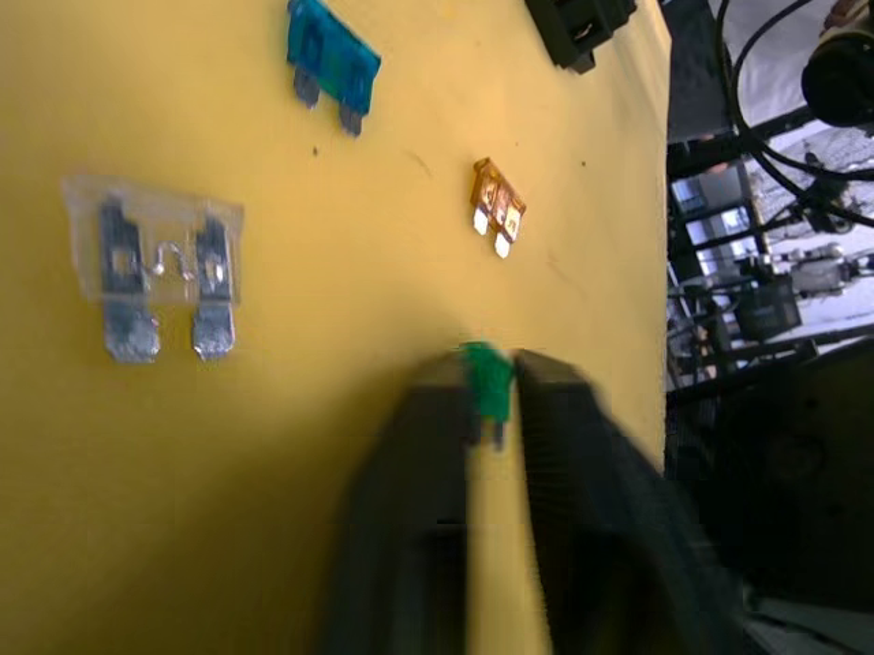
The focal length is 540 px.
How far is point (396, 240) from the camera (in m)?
0.098
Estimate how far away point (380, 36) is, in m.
0.112
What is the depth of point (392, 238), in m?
0.098
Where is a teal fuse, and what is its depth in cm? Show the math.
Location: (332, 60)
Endpoints: (288, 30), (370, 105)
Size in the image = √((370 − 288)² + (105 − 30)²) = 111 px
True size ≈ 1.8 cm
Distance from the camera = focal length × true size ÷ size in the image = 540 × 1.8 ÷ 111 = 8.8 cm
